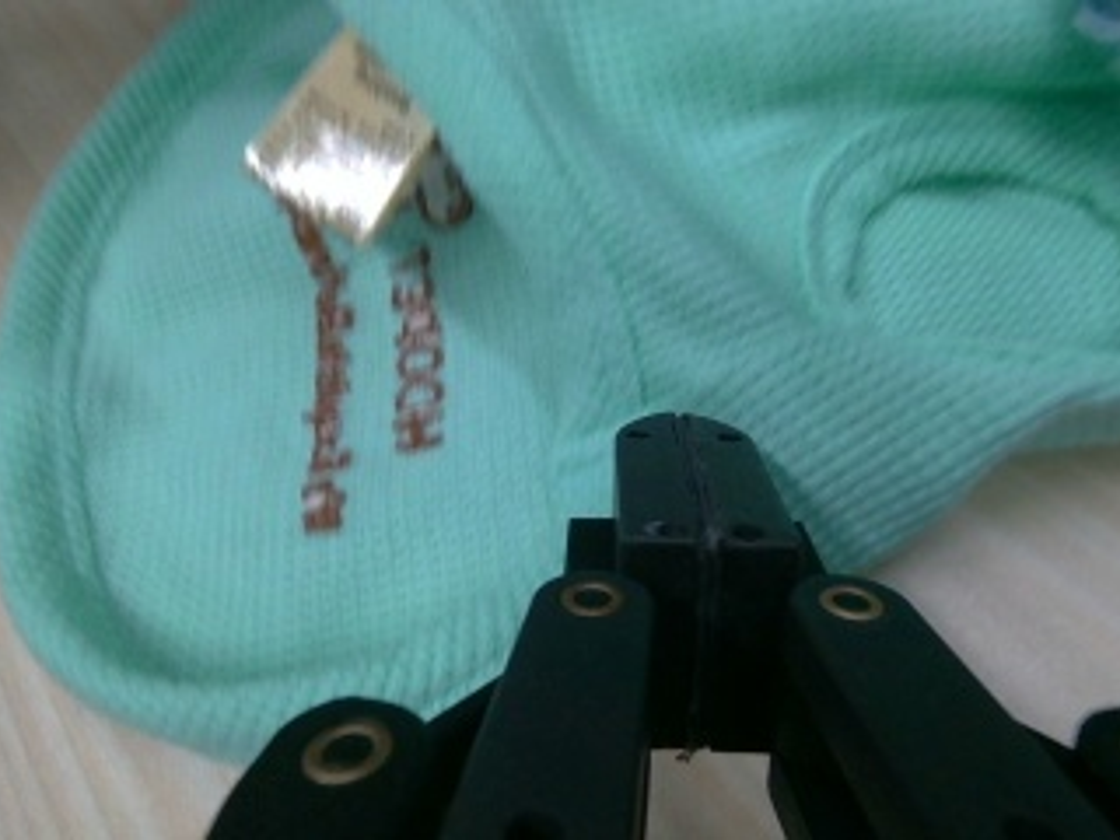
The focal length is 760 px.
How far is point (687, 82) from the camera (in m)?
0.119
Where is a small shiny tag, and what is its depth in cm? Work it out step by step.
Location: (341, 159)
Edges: (294, 207), (397, 88)
Size in pixels = sqrt((397 - 294)**2 + (207 - 88)**2) = 157 px
Physical size ~ 2.9 cm
Depth = focal length * physical size / size in pixels = 760 * 2.9 / 157 = 14.0 cm
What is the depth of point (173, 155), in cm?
18.0
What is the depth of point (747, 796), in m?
0.104
